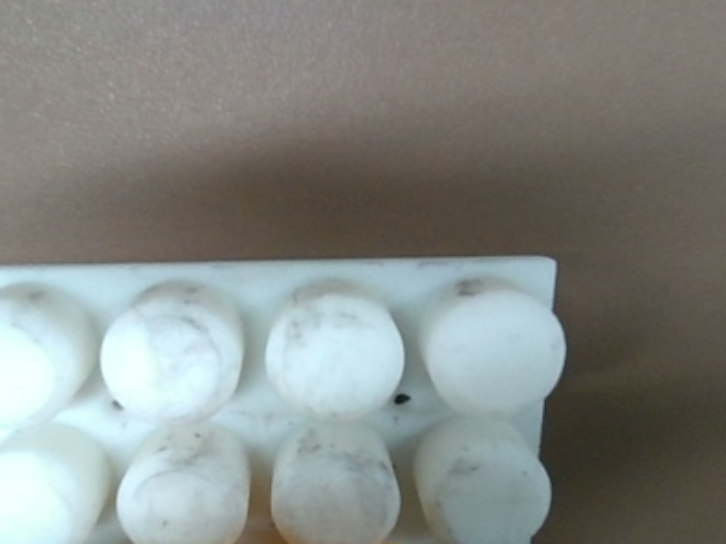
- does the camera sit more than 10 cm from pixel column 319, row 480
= Yes.
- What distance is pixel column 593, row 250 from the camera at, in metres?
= 0.161
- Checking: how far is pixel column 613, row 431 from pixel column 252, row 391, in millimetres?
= 87
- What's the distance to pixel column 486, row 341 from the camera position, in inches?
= 5.6
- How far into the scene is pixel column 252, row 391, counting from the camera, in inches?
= 6.0
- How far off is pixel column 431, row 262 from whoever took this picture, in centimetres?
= 15.6
